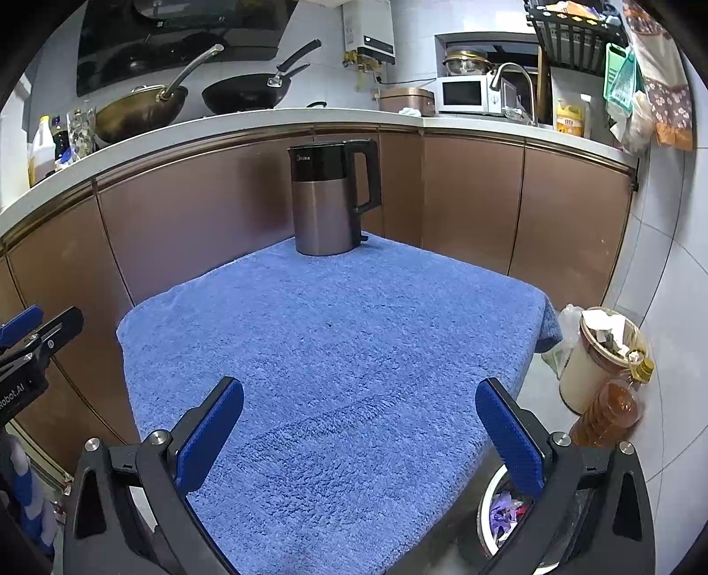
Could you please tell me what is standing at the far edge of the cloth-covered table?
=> It is an electric kettle with a black handle.
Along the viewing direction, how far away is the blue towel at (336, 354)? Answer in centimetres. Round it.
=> about 32 cm
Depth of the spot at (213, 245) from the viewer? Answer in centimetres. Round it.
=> about 55 cm
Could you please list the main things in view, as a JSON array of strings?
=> ["electric kettle", "table with a cloth", "two pans", "microwave", "faucet", "cabinets", "countertop", "waste bins", "plastic bottles", "black basket", "robot grippers"]
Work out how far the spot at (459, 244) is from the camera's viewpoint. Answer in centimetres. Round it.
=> about 115 cm
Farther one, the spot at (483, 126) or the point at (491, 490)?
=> the spot at (483, 126)
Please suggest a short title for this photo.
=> Robot Grippers in a Kitchen
